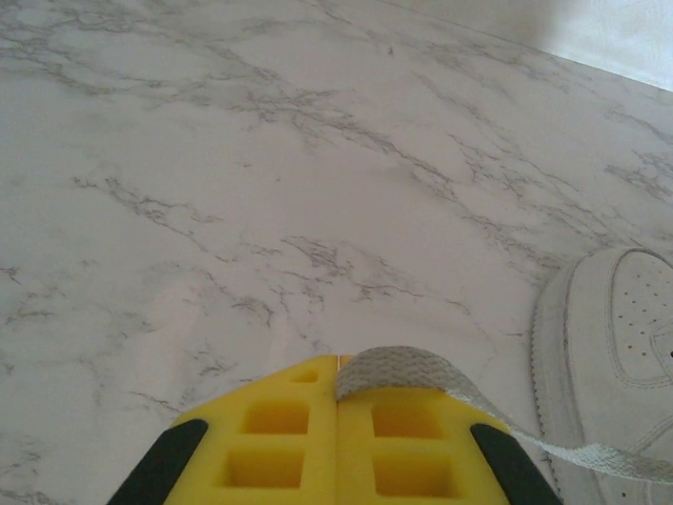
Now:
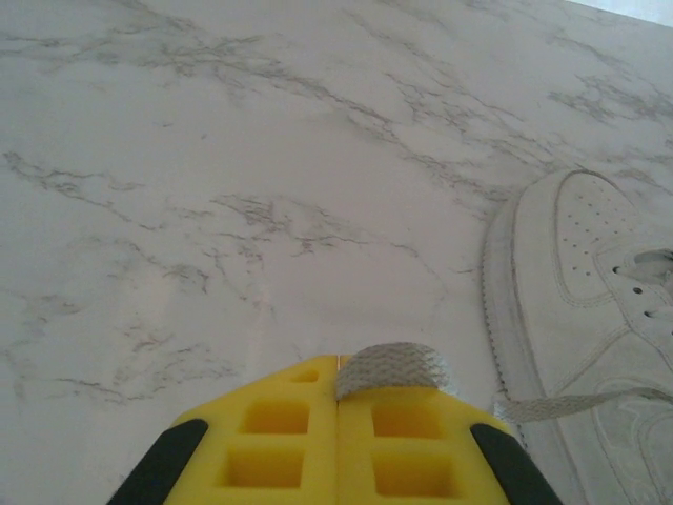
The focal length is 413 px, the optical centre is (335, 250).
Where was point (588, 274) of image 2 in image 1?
[644, 354]
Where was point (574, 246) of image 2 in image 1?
[630, 325]
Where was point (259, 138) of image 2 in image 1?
[328, 185]
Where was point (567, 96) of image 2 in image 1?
[624, 170]
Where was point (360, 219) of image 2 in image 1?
[417, 272]
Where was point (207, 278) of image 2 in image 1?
[272, 313]
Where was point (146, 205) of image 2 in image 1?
[223, 238]
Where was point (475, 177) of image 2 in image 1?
[529, 242]
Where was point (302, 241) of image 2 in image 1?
[361, 287]
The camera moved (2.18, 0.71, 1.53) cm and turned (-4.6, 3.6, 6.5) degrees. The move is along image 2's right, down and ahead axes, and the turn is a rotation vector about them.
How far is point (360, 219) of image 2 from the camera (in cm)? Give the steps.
Same point in image 1: (417, 272)
Lens distortion: small
Corrected for the turn = (417, 272) rotated by (4.6, -3.6, -6.5) degrees = (390, 231)
Disparity in x = 390 - 360 = 30 px
Pixels from centre = 390 - 335 = 55 px
Depth = (focal length * move right - pixels from centre * move ahead) / disparity = (413 * 2.18 - 55 * 1.53) / 30 = (900.34 - 84.15) / 30 = 816.19 / 30 = 27.2 cm
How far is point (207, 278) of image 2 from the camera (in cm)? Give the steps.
Same point in image 1: (272, 313)
Lens distortion: small
Corrected for the turn = (272, 313) rotated by (4.6, -3.6, -6.5) degrees = (252, 288)
Disparity in x = 252 - 207 = 45 px
Pixels from centre = 252 - 335 = -83 px
Depth = (focal length * move right - pixels from centre * move ahead) / disparity = (413 * 2.18 - (-83) * 1.53) / 45 = (900.34 - (-126.99)) / 45 = 1027.33 / 45 = 22.8 cm
